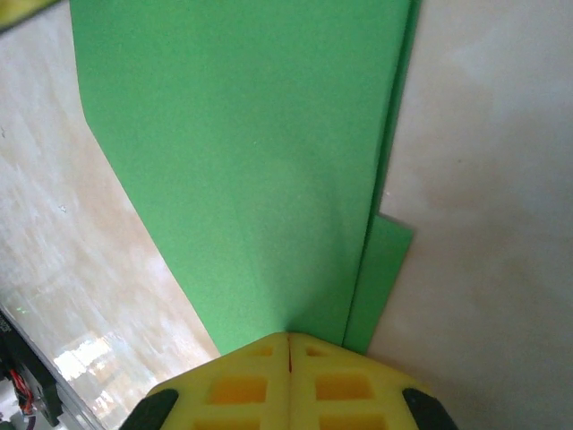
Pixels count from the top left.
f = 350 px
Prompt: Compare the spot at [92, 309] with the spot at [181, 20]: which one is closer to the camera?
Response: the spot at [181, 20]

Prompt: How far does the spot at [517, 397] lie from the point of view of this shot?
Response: ~0.061 meters

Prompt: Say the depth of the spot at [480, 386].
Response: ~0.065 meters

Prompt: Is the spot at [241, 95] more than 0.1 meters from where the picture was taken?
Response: no

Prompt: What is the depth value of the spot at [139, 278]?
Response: ~0.136 meters

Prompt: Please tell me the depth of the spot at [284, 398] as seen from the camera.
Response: ~0.061 meters

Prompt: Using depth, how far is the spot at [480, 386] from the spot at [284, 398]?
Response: ~0.037 meters

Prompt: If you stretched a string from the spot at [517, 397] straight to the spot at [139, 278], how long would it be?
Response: ~0.123 meters

